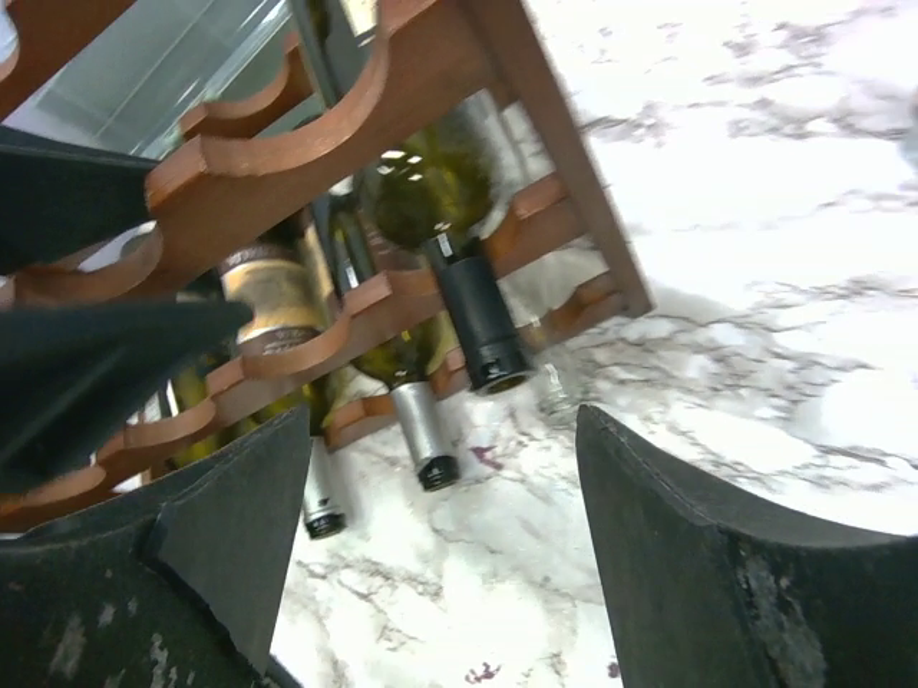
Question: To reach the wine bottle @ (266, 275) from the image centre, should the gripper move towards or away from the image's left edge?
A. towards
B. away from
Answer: A

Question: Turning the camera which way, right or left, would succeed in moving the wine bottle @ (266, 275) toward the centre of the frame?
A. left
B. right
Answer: A

